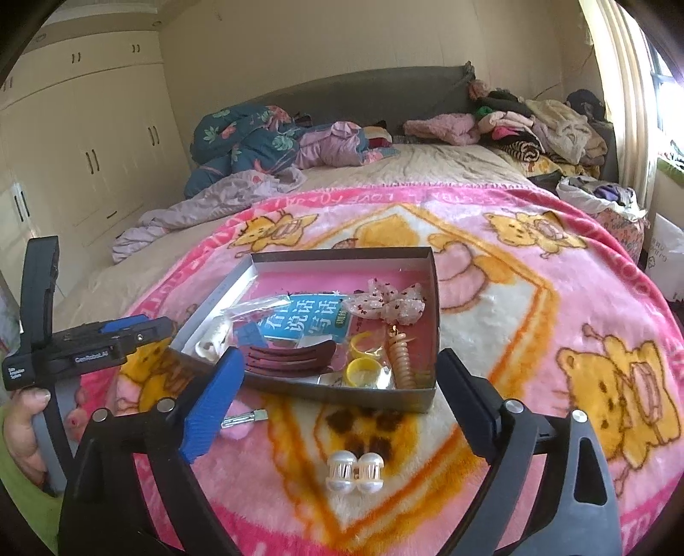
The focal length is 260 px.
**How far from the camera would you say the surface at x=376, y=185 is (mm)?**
764 millimetres.

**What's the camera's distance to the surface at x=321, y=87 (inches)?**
65.8 inches.

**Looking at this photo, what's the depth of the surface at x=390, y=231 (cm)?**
49.0 centimetres.

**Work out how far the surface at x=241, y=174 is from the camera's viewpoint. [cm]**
100.3 centimetres.

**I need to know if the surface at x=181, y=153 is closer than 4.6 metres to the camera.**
Yep.

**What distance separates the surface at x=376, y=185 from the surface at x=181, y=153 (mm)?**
2691 millimetres.

